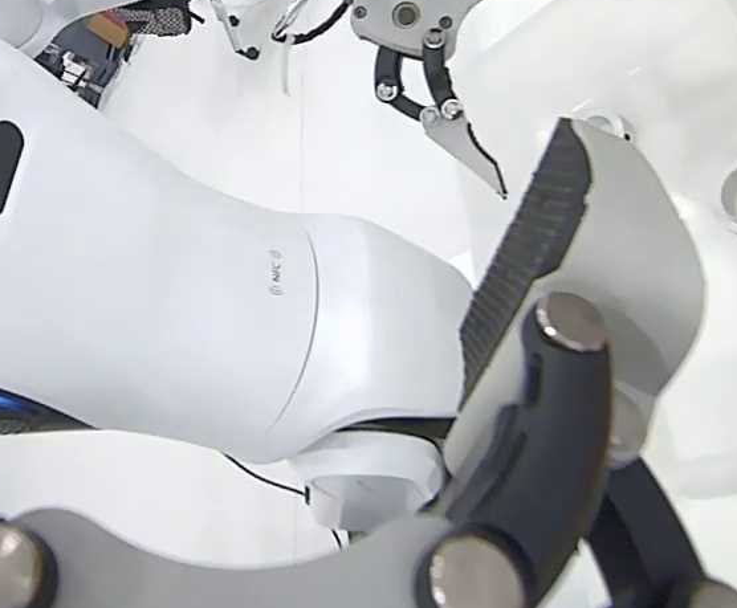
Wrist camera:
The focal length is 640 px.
**Question:** how far away is the spot at 267,526 from the camera in this shot
**Answer:** 175.4 centimetres or so.

**Question:** What is the depth separation between the spot at 524,439 and the spot at 11,419, the farther of the two?
**Answer:** About 33.0 centimetres further away.

**Question:** Depth to the spot at 670,36, please.
**Answer:** The spot at 670,36 sits about 46.7 centimetres away.

**Question:** distance camera the spot at 207,445
**Answer:** Roughly 53.3 centimetres.

**Question:** Which one is closer to the lens, the spot at 638,276 or the spot at 687,419, in this image?
**Answer:** I'd say the spot at 638,276.

**Question:** how far is it the spot at 670,36 to the spot at 524,439
**Answer:** It comes to 48.7 centimetres.

**Question:** Estimate the real-world distance between the spot at 687,419 and the spot at 638,276.
**Answer:** roughly 36.8 centimetres

